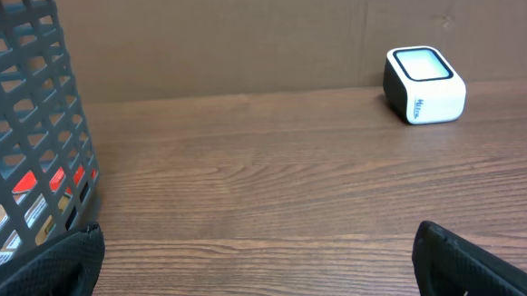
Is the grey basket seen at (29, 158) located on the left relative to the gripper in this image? yes
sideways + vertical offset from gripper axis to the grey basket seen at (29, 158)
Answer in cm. 15.9 left and 3.6 down
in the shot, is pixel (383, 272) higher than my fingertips no
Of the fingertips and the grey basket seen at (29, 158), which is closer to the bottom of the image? the fingertips
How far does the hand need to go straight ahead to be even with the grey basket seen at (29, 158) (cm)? 10.8
